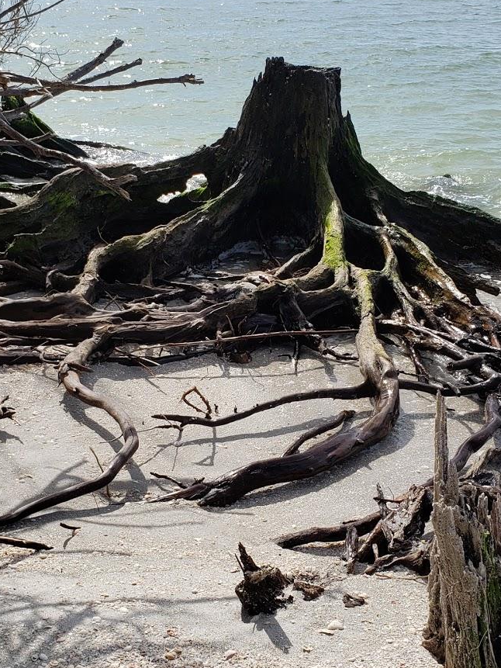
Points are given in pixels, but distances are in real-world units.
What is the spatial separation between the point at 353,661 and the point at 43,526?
69.7 inches

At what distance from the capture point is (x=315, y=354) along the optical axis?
7249 millimetres

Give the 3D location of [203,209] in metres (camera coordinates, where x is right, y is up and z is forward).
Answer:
(-0.45, 1.20, 8.86)

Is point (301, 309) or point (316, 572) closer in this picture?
point (316, 572)

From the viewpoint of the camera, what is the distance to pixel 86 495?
16.0ft

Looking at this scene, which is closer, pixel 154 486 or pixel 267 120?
pixel 154 486

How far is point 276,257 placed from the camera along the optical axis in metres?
8.95

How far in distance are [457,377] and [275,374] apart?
141cm

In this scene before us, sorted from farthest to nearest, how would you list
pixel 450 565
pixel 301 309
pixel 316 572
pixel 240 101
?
pixel 240 101
pixel 301 309
pixel 316 572
pixel 450 565

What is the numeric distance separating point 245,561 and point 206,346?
3.42m

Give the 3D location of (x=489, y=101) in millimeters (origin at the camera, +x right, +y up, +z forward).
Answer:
(6033, 5870, 23059)

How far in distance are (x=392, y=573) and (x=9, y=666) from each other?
5.74 ft

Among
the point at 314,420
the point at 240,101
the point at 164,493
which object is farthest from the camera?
the point at 240,101

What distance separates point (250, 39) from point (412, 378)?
32.8m

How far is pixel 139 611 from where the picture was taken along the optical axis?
3.53m

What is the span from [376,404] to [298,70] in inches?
170

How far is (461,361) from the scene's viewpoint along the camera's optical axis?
21.7ft

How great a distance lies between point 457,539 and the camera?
3.20m

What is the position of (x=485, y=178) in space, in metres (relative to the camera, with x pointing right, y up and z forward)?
(3.92, 2.60, 15.30)

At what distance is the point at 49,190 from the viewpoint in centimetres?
844

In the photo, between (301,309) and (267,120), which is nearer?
(301,309)

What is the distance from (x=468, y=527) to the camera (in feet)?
10.6

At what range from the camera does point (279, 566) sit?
164 inches
